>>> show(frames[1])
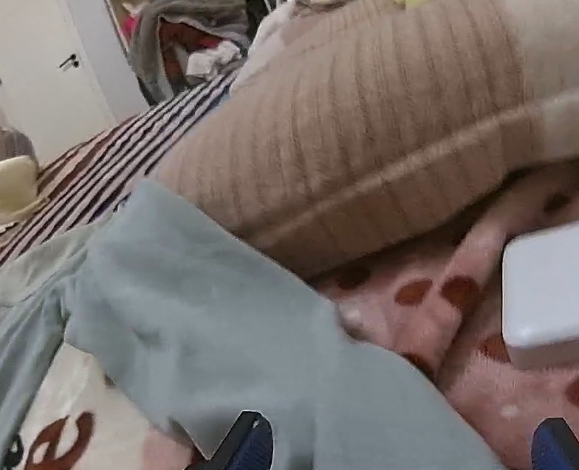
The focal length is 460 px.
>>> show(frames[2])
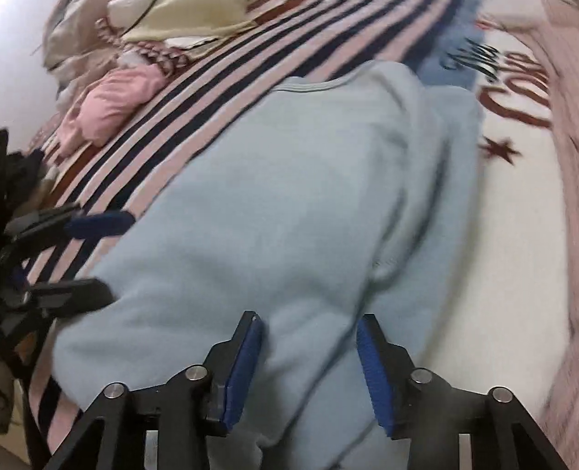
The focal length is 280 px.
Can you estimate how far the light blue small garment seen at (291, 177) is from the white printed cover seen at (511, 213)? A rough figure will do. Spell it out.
Six inches.
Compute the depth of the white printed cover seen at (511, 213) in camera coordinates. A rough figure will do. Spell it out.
Six inches.
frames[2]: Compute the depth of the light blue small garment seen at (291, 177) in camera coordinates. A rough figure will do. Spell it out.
Six inches.
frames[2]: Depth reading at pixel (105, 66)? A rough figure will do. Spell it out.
Seventeen inches.
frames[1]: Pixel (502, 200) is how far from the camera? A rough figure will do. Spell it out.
Eight inches.
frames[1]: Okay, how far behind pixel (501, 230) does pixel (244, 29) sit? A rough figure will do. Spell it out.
Seventy-six inches.
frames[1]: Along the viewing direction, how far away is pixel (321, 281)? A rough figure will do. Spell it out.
Nine inches.
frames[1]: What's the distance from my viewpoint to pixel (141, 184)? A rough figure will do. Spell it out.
Eleven inches.
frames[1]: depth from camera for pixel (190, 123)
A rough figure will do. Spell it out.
Thirty-six inches.
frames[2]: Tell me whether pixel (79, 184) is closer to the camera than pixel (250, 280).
No.
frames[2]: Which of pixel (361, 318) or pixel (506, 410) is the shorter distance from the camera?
Pixel (506, 410).
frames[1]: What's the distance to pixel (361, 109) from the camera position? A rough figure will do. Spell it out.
Eight inches.
